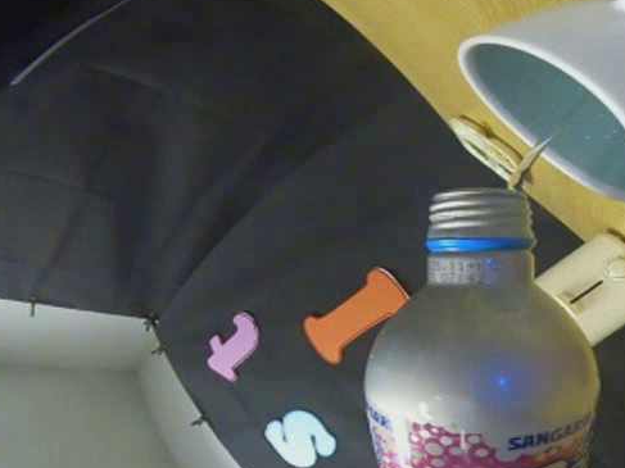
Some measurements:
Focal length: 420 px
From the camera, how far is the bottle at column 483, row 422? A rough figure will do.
Its depth is about 7 centimetres.
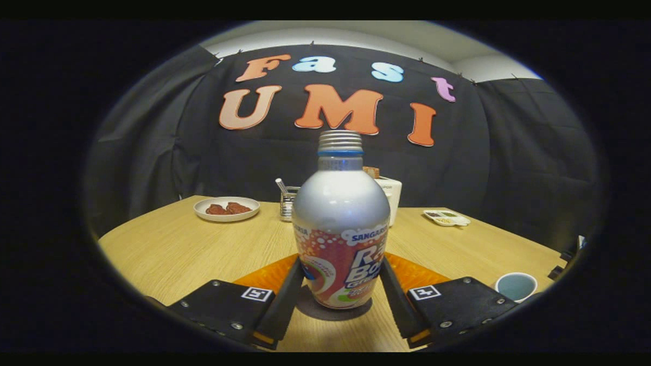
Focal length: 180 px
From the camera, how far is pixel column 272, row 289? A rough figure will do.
Its depth is about 8 centimetres.
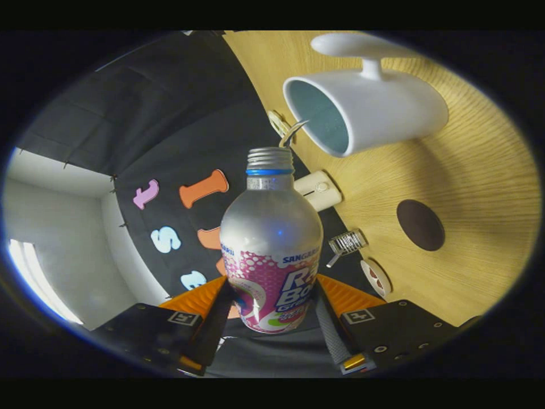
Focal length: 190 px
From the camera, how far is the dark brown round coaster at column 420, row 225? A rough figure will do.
Its depth is about 18 centimetres.
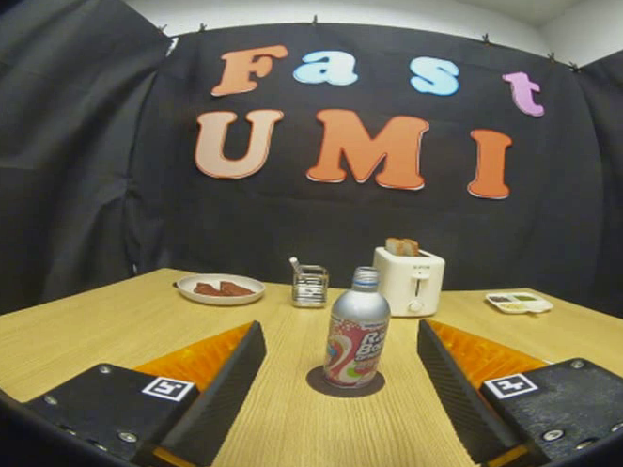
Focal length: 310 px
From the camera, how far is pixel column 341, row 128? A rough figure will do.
Its depth is about 88 centimetres.
